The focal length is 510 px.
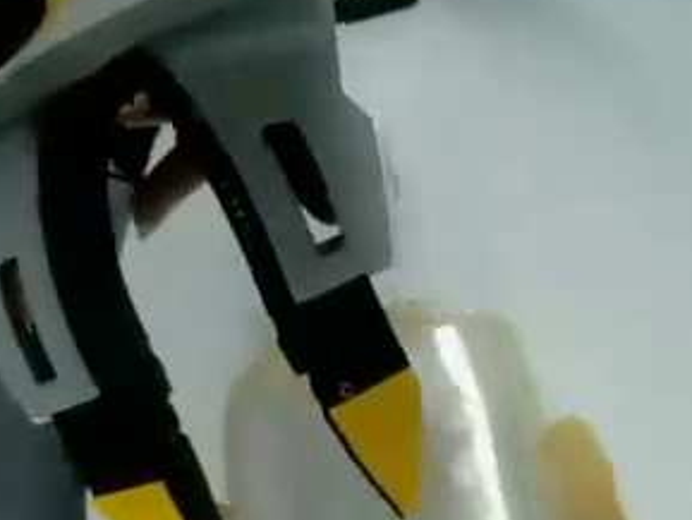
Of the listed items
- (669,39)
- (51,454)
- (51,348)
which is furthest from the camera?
(669,39)

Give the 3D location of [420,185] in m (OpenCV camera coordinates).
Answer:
(0.046, -0.048, 0.322)

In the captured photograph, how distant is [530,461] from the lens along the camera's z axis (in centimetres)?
19.6

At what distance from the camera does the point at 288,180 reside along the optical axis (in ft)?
0.300

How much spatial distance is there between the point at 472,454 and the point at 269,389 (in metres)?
0.113

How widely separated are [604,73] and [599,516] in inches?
13.67

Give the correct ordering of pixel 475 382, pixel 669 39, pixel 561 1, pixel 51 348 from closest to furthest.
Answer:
pixel 51 348
pixel 475 382
pixel 669 39
pixel 561 1

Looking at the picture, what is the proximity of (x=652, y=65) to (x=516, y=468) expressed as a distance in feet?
1.197

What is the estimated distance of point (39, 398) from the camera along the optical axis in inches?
3.77

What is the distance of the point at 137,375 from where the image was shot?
10.5 cm

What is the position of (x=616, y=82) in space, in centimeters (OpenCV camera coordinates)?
(20.6, -15.5, 35.2)

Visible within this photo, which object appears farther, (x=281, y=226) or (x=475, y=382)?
(x=475, y=382)

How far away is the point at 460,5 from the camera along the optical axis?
508mm

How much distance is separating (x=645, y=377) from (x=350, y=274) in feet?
0.586

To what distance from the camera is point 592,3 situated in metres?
0.462

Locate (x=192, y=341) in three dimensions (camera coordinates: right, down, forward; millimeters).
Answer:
(-95, 46, 300)

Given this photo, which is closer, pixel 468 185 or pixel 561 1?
pixel 468 185

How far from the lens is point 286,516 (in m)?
0.214

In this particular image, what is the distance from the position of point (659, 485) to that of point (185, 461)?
0.613 ft

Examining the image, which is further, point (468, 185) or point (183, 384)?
point (468, 185)

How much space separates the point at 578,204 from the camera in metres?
0.278

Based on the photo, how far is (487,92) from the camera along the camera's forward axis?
0.376 meters

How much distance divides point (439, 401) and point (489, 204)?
0.129 metres
